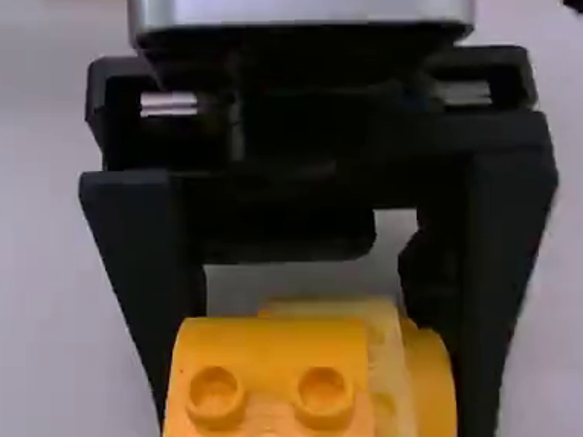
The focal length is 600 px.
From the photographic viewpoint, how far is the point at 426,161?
5.06 inches

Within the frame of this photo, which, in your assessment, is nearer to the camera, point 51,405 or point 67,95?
point 51,405

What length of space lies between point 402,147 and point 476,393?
2.20 inches

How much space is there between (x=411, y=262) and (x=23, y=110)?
0.204m

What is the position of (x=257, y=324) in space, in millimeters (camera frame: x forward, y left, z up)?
(107, 6, -19)

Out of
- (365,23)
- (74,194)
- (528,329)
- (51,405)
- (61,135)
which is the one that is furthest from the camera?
(61,135)

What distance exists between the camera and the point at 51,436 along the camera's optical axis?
0.155m

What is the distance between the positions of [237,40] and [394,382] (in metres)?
0.073

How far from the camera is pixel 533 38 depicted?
338 millimetres

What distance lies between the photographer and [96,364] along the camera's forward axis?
173 mm

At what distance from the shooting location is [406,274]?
0.558 feet

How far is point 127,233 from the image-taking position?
0.121 meters

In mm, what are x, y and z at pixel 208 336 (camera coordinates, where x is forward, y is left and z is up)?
(104, 15, -21)

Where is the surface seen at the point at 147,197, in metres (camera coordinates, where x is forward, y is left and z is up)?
(0.121, 0.029, 0.004)

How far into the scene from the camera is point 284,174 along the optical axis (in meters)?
0.128

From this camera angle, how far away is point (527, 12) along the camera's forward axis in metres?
0.364

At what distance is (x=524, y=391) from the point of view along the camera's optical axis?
0.167 metres

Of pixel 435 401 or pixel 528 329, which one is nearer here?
pixel 435 401

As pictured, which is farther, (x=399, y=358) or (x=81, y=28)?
(x=81, y=28)

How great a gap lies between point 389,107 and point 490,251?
0.121 ft

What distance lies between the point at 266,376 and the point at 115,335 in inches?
3.83

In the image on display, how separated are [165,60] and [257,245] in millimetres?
82

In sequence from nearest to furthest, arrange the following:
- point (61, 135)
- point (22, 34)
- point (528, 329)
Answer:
point (528, 329), point (61, 135), point (22, 34)
